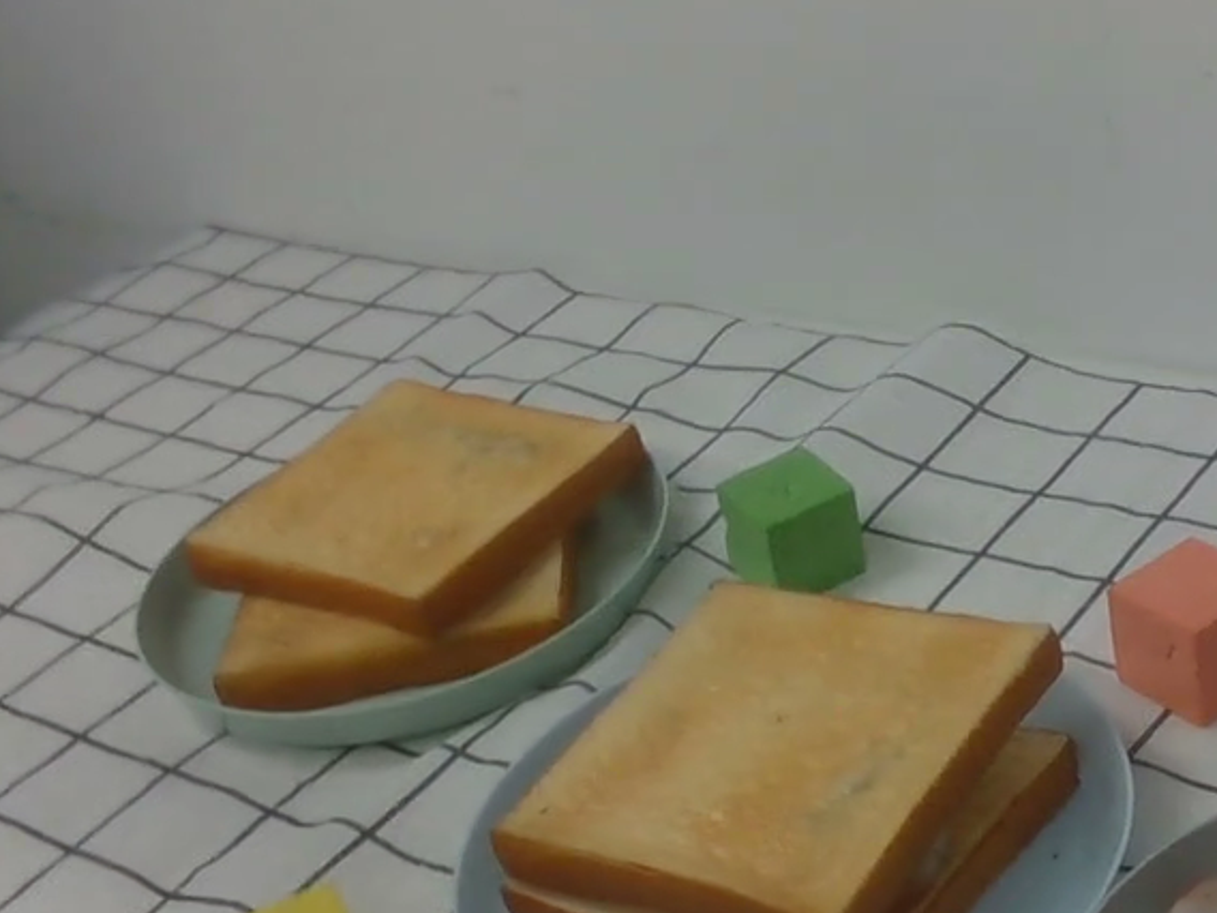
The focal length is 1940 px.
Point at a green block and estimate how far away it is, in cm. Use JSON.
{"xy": [789, 502], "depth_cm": 63.8}
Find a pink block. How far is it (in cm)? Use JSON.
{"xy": [1198, 637], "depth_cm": 54.8}
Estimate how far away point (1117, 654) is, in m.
0.58
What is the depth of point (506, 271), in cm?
91.4
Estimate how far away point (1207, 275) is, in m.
0.70
